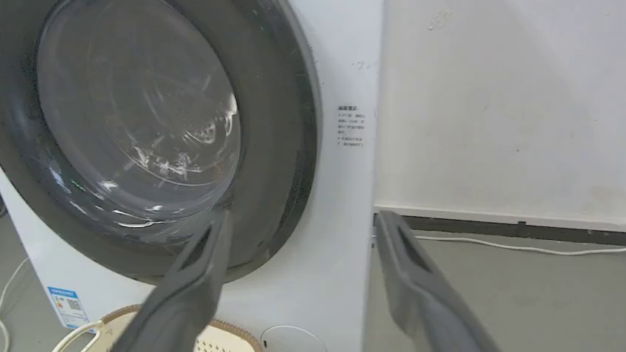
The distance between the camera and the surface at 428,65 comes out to 0.889 m.
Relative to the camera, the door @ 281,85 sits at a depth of 0.372 m.
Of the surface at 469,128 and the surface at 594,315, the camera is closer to the surface at 594,315.
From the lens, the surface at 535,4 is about 0.805 m away.
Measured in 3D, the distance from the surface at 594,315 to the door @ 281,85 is 0.827 m.
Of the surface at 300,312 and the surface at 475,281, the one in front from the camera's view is the surface at 300,312.
